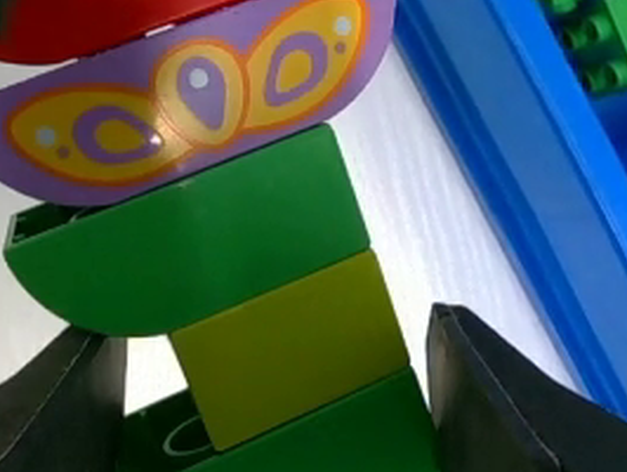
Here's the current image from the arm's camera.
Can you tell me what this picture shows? A close-up from a gripper shows stacked green, olive-yellow, purple-patterned and red toy blocks above a white surface, with a blue plastic tray or bin on the right.
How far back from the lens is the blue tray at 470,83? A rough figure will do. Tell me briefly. About 0.29 m.
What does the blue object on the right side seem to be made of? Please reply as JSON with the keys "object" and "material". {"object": "blue object on the right", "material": "plastic"}
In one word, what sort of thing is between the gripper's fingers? Blocks
